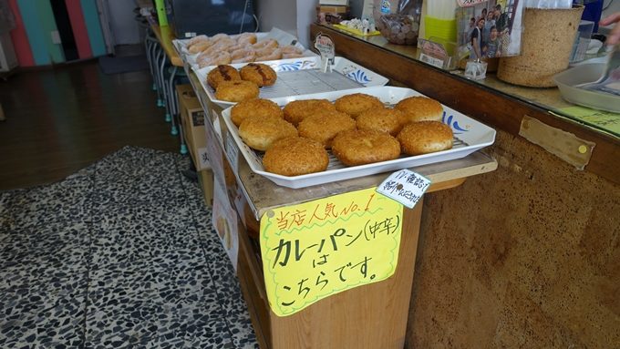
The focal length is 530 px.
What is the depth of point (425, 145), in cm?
78.8
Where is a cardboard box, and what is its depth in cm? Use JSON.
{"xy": [193, 126], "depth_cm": 176.5}
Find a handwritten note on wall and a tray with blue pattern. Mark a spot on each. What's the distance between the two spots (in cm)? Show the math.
Handwritten note on wall: pixel (328, 248), depth ≈ 82.1 cm
Tray with blue pattern: pixel (304, 78), depth ≈ 125.1 cm
Offset across the image ≈ 34.0 cm
Depth offset = 125.1 - 82.1 = 43.0 cm
Straight-line distance = sqrt(offset across the image^2 + depth offset^2) = sqrt(34.0^2 + 43.0^2) = 54.8 cm
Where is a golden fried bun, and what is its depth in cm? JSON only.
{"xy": [295, 157], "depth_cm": 74.2}
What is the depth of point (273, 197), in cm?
71.7
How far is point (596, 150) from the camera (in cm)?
69.4
